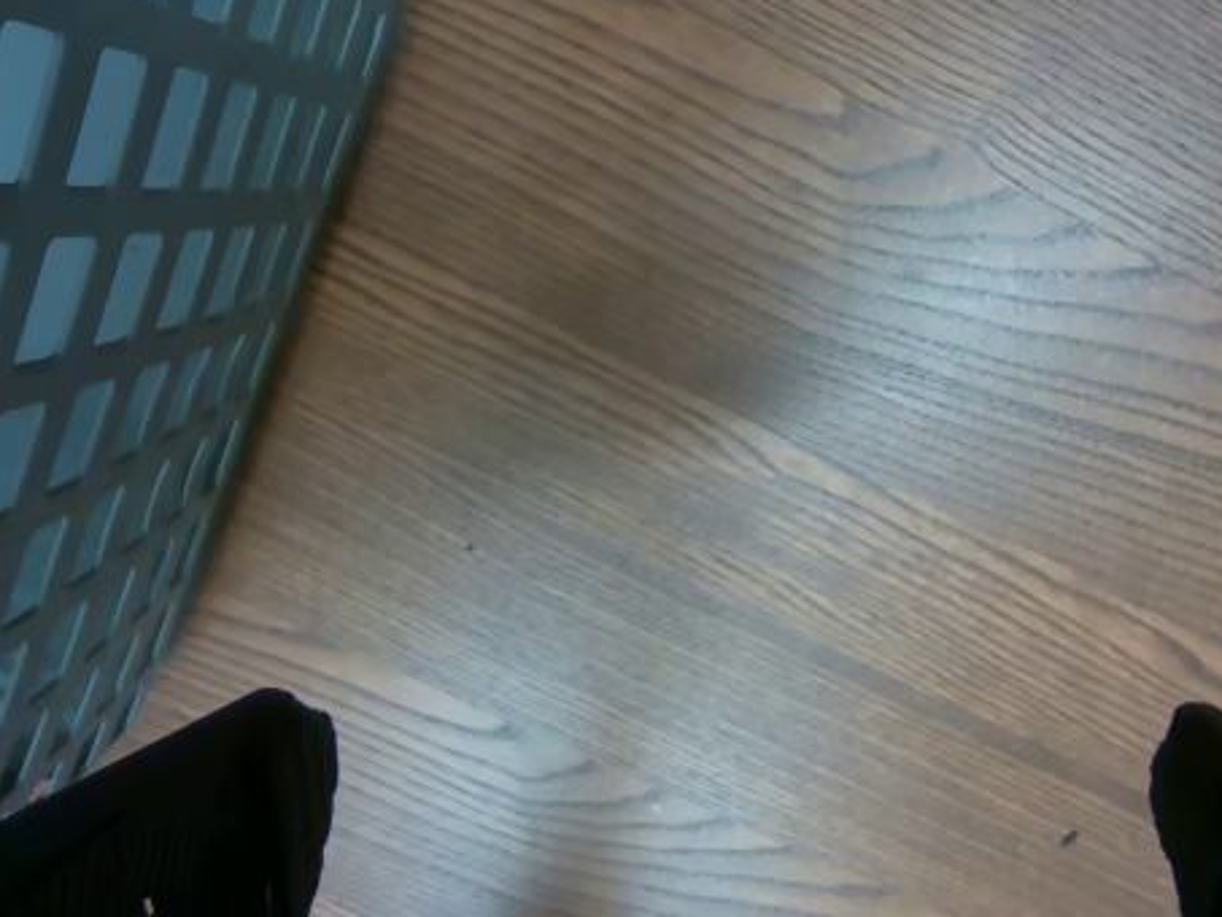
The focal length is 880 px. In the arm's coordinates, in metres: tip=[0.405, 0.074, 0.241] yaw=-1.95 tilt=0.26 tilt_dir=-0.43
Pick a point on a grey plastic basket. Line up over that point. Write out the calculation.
Grey plastic basket: at (122, 84)
Where the gripper would land: (727, 394)
Gap right in the image: about -0.112 m
Gap up in the image: about 0.081 m
Image right, in the arm's axes = (cos(yaw), sin(yaw)) = (cos(-1.95), sin(-1.95)) = (-0.370, -0.929)
Image up, in the arm's axes = (-sin(yaw), cos(yaw)) = (0.929, -0.370)
Move = gap right * image right + gap up * image up = -0.112 * (-0.370, -0.929) + 0.081 * (0.929, -0.370) = (0.117, 0.074) m
Goal = tip + move = (0.405, 0.074) + (0.117, 0.074) = (0.522, 0.148) m
Distance to move = sqrt(0.117^2 + 0.074^2) = 0.138 m
Lined up before moving (within 0.02 m)? 0.138 >= 0.02, so no
